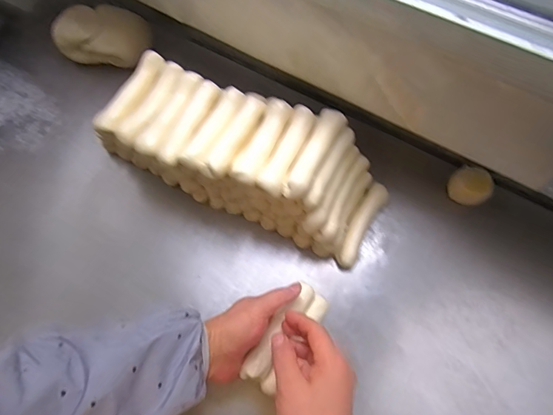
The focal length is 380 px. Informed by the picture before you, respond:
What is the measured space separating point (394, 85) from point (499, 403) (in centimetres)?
44.5

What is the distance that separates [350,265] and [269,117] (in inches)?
9.27

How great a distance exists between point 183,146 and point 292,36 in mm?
192

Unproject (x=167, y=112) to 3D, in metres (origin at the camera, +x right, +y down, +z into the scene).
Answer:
(-0.143, -0.124, 0.501)

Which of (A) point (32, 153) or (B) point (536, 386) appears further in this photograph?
(A) point (32, 153)

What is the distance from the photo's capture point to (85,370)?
32.4 centimetres

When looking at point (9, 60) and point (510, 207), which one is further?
point (9, 60)

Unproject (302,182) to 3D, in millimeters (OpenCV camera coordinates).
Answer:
(31, -29, 450)

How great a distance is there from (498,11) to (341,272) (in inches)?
14.19

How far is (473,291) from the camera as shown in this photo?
21.42 inches

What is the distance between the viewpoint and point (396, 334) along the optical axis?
0.528 metres

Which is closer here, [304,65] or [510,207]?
[304,65]

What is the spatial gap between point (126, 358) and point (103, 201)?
342 millimetres

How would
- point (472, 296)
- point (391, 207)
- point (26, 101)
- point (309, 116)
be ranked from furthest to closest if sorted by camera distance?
point (26, 101) → point (391, 207) → point (472, 296) → point (309, 116)

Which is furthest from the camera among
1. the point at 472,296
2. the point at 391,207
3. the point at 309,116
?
the point at 391,207

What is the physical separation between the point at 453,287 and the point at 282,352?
29.5cm

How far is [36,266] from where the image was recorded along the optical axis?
1.937 feet

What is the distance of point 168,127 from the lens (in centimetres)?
49.2

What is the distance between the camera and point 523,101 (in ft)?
1.691

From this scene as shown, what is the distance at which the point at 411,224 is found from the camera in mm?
588

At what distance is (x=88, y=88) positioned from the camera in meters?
0.679

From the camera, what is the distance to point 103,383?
1.045 feet

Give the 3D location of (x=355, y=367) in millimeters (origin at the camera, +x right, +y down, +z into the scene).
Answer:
(107, 218, 522)
